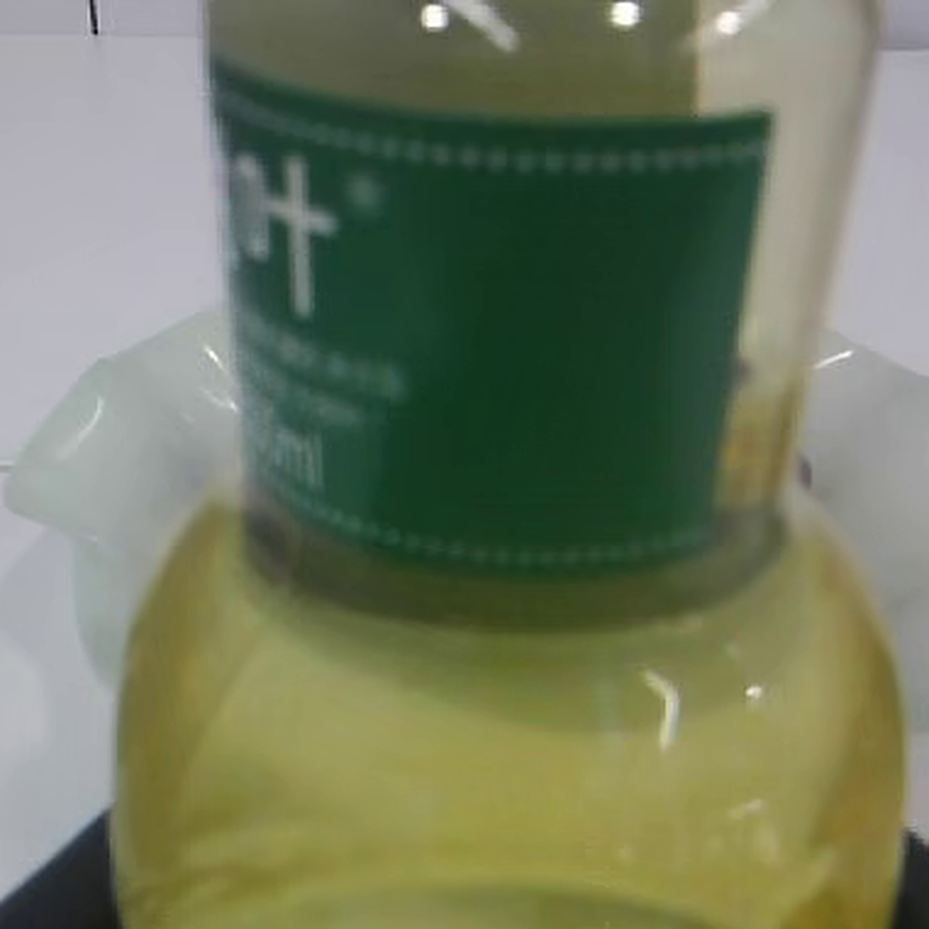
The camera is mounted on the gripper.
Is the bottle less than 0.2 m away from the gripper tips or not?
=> yes
